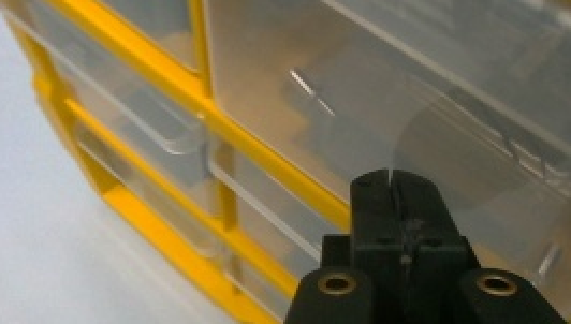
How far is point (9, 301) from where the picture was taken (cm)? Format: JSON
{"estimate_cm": 32.9}
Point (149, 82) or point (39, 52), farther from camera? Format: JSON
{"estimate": "point (39, 52)"}
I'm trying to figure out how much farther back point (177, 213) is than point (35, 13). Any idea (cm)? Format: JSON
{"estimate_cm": 7.2}
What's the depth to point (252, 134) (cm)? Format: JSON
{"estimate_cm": 15.2}
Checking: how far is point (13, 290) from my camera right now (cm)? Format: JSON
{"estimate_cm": 33.3}
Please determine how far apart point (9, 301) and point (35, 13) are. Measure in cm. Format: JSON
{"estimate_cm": 21.7}
